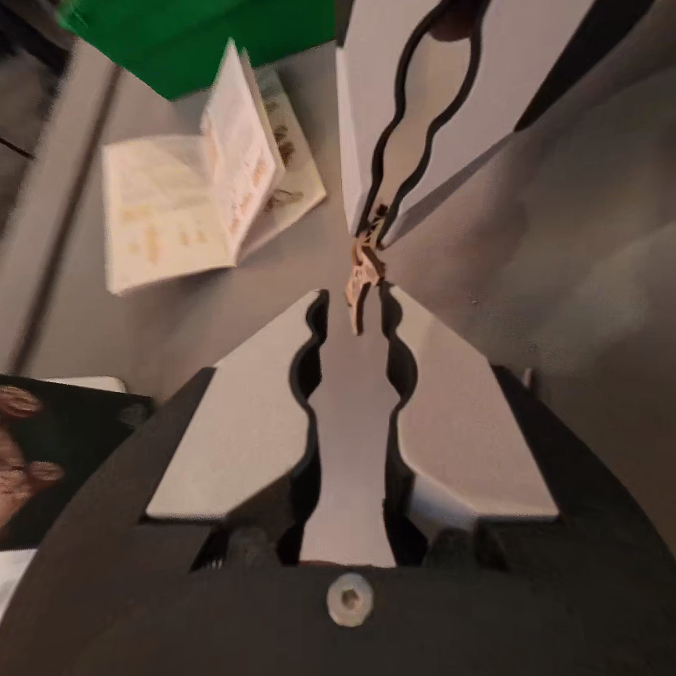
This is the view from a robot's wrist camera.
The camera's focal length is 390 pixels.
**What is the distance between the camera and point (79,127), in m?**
The camera is 0.544 m from point (79,127).

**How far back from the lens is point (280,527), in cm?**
That's 7.5 cm.

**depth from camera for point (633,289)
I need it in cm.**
The depth is 15.6 cm.

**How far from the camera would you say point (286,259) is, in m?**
0.266 m from the camera.

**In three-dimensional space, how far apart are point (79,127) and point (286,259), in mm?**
About 485 mm, straight-line.

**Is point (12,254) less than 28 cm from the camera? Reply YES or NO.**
NO.

